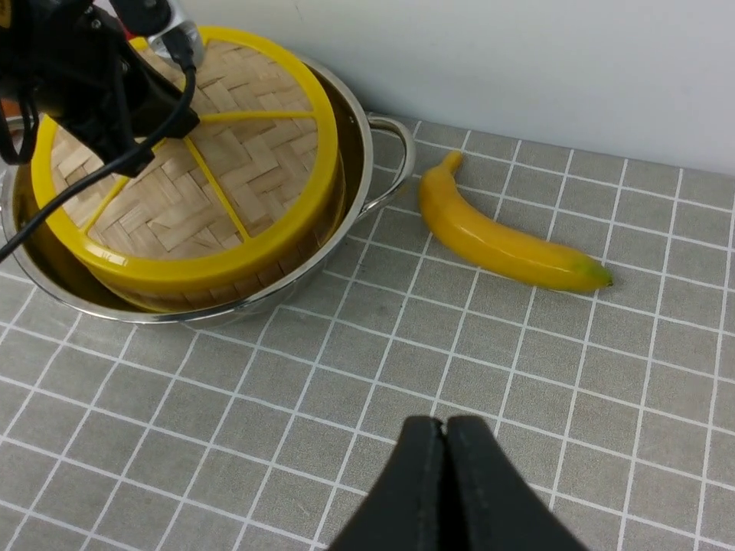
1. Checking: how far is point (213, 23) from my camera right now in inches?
About 25.2 in
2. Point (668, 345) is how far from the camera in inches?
About 20.3 in
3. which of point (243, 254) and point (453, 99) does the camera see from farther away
Point (453, 99)
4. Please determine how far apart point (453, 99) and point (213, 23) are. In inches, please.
About 8.8 in
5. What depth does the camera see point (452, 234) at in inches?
About 22.0 in
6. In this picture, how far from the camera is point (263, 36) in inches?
About 25.0 in
